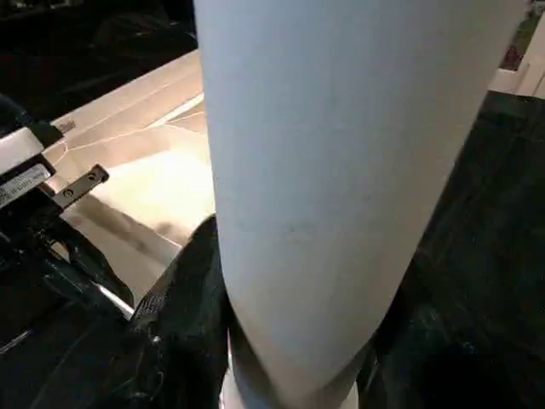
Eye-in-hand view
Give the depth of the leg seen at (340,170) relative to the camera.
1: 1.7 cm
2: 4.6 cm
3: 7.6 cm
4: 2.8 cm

2

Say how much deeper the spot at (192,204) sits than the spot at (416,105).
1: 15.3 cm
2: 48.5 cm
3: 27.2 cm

3

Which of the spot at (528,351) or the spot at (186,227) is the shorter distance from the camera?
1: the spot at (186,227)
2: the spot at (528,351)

2

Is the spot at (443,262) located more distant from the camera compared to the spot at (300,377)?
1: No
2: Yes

2

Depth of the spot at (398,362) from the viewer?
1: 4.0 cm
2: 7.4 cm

2

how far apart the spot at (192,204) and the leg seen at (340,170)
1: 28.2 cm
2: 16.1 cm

1

